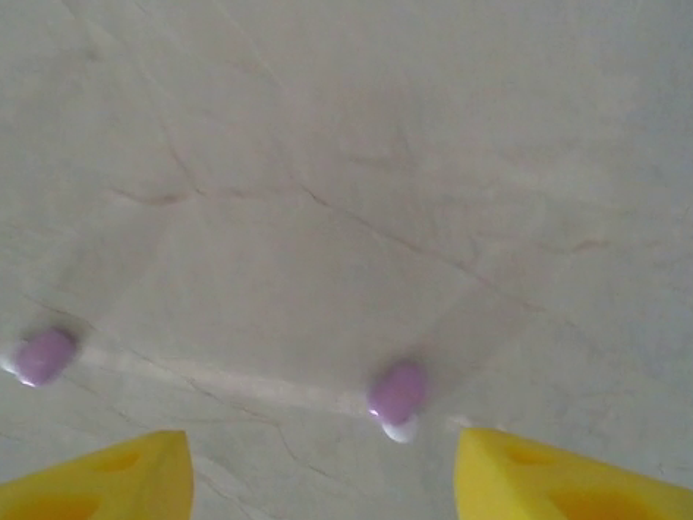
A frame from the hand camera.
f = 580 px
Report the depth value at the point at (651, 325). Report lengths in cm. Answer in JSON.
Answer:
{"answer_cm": 19.6}
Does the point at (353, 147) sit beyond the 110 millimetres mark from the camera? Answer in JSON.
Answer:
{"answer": true}
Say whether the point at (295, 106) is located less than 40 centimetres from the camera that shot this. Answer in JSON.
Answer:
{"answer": true}
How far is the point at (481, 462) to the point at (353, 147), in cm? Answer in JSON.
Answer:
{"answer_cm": 12.5}
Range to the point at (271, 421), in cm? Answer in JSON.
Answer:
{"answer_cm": 21.0}
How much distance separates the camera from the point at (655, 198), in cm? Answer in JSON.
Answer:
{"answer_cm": 18.6}
